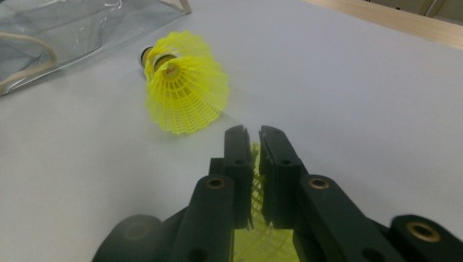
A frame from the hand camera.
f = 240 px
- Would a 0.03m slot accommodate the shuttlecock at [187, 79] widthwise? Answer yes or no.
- no
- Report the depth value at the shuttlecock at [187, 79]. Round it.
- 22cm
